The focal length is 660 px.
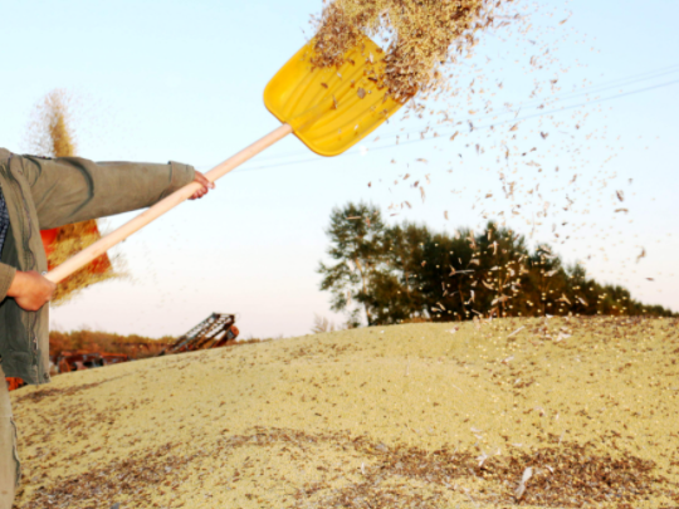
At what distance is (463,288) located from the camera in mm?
15375

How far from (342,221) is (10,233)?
613 inches

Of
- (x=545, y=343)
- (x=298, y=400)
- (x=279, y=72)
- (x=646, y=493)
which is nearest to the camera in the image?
(x=279, y=72)

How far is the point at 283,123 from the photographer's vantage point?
345 cm

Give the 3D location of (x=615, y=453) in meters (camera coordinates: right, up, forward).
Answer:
(2.00, -1.44, 4.86)

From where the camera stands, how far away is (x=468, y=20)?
13.1 ft

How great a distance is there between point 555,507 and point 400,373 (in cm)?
204

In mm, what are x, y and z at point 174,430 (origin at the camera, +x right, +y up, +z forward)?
(-1248, -1327, 5019)

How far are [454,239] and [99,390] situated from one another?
10863mm

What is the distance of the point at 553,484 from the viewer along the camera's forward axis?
14.3 ft

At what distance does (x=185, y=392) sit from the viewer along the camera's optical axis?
6008 mm

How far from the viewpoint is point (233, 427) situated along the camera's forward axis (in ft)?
15.8

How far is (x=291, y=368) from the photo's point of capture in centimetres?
611

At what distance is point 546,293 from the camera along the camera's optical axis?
12.9m

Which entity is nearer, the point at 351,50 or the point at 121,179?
the point at 121,179

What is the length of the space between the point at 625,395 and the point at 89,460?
4.25m

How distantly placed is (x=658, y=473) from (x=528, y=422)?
36.1 inches

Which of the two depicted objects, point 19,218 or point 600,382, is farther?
point 600,382

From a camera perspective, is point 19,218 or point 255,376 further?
point 255,376

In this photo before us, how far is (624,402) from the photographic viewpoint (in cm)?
548

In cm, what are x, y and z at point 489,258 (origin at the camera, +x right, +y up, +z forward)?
(338, -8, 1500)

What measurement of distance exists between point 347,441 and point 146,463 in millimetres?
1362

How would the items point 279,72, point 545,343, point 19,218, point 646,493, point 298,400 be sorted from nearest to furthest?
point 19,218 → point 279,72 → point 646,493 → point 298,400 → point 545,343
